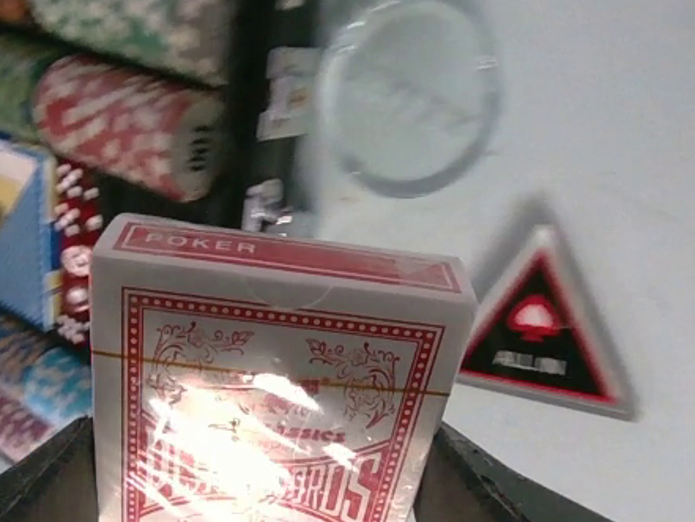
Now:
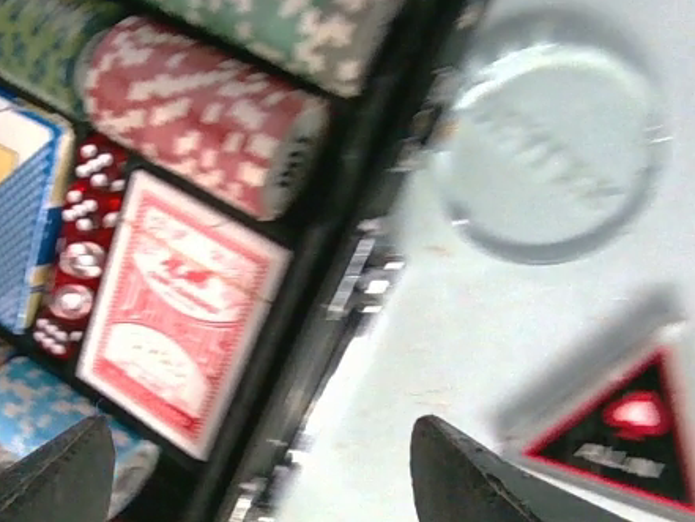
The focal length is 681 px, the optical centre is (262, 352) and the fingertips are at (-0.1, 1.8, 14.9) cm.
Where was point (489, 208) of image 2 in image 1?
[376, 155]
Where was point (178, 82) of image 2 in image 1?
[99, 102]
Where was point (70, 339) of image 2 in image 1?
[85, 328]
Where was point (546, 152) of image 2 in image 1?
[407, 97]
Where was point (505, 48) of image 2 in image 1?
[356, 12]
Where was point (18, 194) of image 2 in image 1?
[24, 215]
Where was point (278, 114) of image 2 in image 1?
[168, 112]
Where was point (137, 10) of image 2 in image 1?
[69, 50]
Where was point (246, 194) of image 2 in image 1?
[163, 182]
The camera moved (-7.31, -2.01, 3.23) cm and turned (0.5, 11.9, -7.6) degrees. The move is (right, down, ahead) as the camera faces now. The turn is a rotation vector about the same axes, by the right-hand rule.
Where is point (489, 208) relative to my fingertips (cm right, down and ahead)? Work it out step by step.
In image 1: (376, 155)
Lens distortion: small
With the camera's turn undone = (376, 155) rotated by (-0.5, -11.9, 7.6) degrees = (258, 172)
Shift in x = 258 - 489 = -231 px
Pixels from centre = 258 - 262 = -4 px
Depth = (focal length * move right - pixels from centre * move ahead) / shift = (681 * (-7.31) - (-4) * 3.23) / (-231) = (-4978.11 - (-12.92)) / (-231) = -4965.19 / (-231) = 21.5 cm
Right of the camera = (x - centre x) * depth / focal length = (489 - 262) * 21.5 / 681 = 7.2 cm
Down from the camera = (y - centre y) * depth / focal length = (208 - 352) * 21.5 / 681 = -4.5 cm
From the fingertips = (right, down, depth) - fingertips = (7.2, -4.5, 21.5) - (-0.1, 1.8, 14.9) = (7.3, -6.3, 6.6) cm
Between the fingers? no
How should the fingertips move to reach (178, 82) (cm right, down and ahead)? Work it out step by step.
In image 1: (99, 102)
Lens distortion: small
With the camera's turn undone = (99, 102) rotated by (-0.5, -11.9, 7.6) degrees = (-22, 61)
Shift in x = -22 - 178 = -200 px
Pixels from centre = -22 - 262 = -284 px
Depth = (focal length * move right - pixels from centre * move ahead) / shift = (681 * (-7.31) - (-284) * 3.23) / (-200) = (-4978.11 - (-917.32)) / (-200) = -4060.79 / (-200) = 20.3 cm
Right of the camera = (x - centre x) * depth / focal length = (178 - 262) * 20.3 / 681 = -2.5 cm
Down from the camera = (y - centre y) * depth / focal length = (82 - 352) * 20.3 / 681 = -8.0 cm
From the fingertips = (right, down, depth) - fingertips = (-2.5, -8.0, 20.3) - (-0.1, 1.8, 14.9) = (-2.4, -9.8, 5.4) cm
Between the fingers? no
